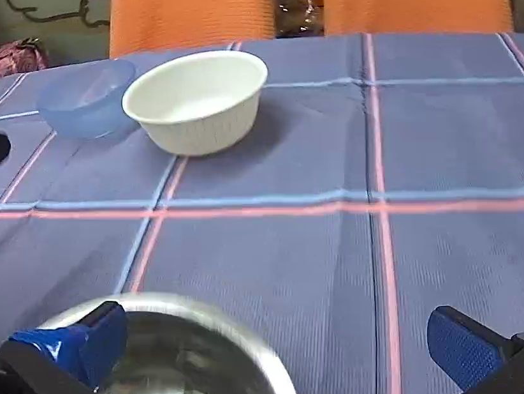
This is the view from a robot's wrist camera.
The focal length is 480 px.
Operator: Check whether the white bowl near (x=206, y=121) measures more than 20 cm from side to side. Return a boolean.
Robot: False
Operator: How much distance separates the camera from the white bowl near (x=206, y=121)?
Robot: 32.5 cm
